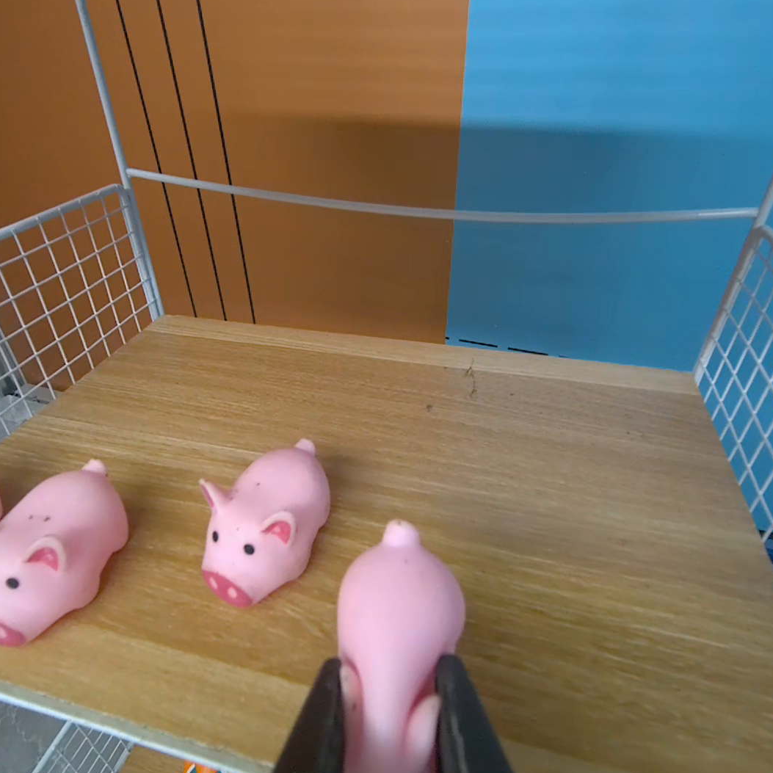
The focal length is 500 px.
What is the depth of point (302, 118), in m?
0.39
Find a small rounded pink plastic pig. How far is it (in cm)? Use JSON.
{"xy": [42, 557], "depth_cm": 13.2}
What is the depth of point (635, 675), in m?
0.13
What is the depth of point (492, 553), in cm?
15.8
